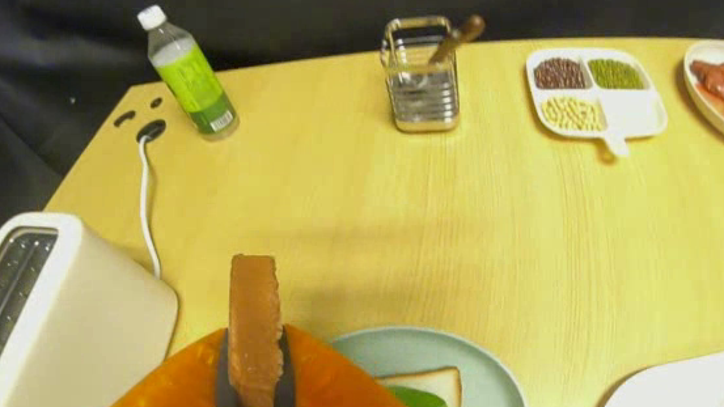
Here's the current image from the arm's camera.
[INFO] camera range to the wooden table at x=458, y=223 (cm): 40.6
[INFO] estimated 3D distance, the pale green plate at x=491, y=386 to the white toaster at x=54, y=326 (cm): 31.4
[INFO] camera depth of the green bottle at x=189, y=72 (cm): 48.1
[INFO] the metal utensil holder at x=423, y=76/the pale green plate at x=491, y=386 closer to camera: pale green plate
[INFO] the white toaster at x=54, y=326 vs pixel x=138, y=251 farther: pixel x=138, y=251
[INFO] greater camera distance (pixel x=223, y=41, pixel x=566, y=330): pixel x=223, y=41
